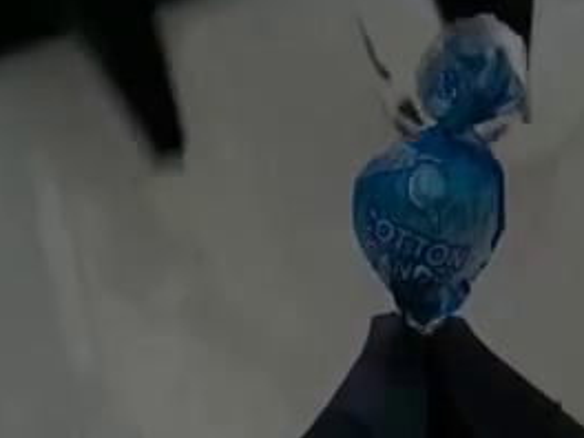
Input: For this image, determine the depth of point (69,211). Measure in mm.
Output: 390
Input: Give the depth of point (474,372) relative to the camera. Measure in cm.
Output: 8.2
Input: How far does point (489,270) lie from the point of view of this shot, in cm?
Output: 33.2
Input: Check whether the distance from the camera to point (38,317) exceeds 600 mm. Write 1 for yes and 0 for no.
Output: 0
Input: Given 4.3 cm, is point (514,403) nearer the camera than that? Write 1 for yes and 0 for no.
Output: 0
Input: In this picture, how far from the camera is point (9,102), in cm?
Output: 44.2
